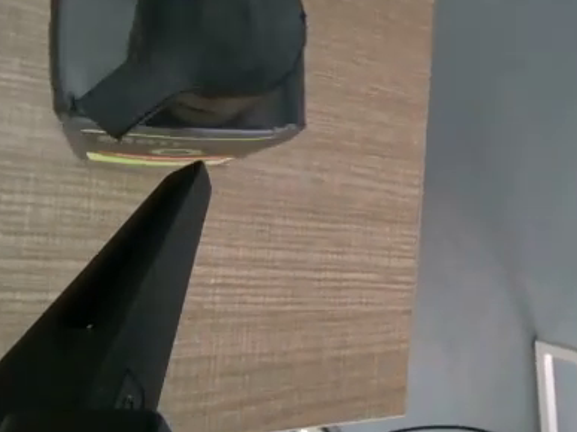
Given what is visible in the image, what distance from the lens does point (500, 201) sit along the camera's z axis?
4.120ft

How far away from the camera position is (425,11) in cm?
26.9

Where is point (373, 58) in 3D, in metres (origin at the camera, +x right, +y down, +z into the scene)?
(0.046, -0.086, 0.258)

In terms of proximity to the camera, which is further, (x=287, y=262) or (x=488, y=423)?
(x=488, y=423)

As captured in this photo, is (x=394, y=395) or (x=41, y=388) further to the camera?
(x=394, y=395)

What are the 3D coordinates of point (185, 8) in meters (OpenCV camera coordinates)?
(-0.019, -0.039, 0.092)

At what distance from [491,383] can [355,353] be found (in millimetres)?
1228

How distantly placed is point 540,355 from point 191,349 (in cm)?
140.0

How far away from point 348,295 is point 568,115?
1397 millimetres

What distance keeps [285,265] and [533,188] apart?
1271 millimetres

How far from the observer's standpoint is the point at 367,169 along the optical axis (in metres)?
0.258

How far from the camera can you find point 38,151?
20.5 centimetres

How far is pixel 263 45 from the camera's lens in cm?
9.5

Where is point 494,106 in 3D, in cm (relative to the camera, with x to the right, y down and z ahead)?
(54.9, -29.3, 122.9)

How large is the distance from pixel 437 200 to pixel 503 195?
229mm

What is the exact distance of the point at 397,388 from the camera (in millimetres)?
267

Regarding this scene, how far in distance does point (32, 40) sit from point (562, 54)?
1.500 meters

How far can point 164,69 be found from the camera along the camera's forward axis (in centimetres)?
9.5

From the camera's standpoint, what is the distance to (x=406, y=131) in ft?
0.878

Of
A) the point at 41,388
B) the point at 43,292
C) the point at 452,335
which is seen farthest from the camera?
the point at 452,335

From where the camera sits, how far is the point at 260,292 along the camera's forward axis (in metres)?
0.238

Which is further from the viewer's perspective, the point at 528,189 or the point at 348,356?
the point at 528,189

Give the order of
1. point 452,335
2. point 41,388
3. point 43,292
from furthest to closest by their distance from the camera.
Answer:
point 452,335 > point 43,292 > point 41,388
